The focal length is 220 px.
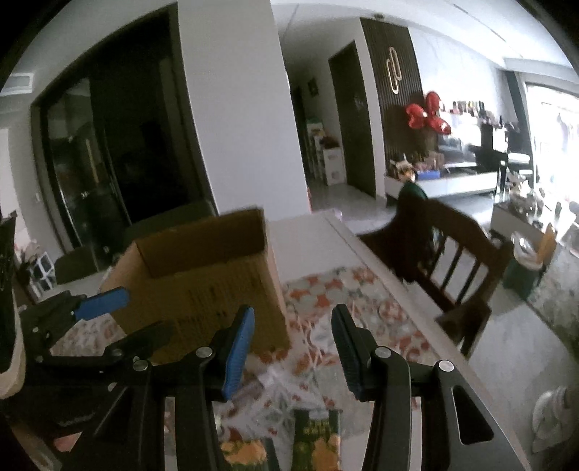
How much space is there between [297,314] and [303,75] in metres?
4.464

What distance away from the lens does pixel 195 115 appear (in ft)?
3.414

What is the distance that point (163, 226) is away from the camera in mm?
646

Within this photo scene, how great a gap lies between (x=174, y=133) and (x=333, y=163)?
2.598m

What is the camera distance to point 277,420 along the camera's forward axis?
0.191 metres

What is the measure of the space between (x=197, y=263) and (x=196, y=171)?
1168 millimetres

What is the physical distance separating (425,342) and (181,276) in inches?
11.82

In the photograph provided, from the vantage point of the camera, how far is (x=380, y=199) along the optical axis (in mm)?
2552

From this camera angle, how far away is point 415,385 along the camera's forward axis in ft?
0.199

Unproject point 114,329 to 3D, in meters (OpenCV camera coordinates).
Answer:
(-0.387, 0.172, 0.343)

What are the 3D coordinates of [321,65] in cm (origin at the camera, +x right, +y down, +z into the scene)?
(45.5, -296.2, 267.3)

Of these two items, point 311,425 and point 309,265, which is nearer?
point 311,425

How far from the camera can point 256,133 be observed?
1185 millimetres

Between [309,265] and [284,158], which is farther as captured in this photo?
[284,158]

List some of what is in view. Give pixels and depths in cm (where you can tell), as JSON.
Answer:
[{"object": "cardboard box", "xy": [202, 275], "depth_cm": 20.1}, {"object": "wooden chair", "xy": [445, 254]}, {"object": "crinkled clear wrapper", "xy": [278, 384]}]

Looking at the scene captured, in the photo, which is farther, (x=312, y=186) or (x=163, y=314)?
(x=312, y=186)

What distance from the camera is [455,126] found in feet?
6.475

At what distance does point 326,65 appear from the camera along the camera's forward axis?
2.554 metres
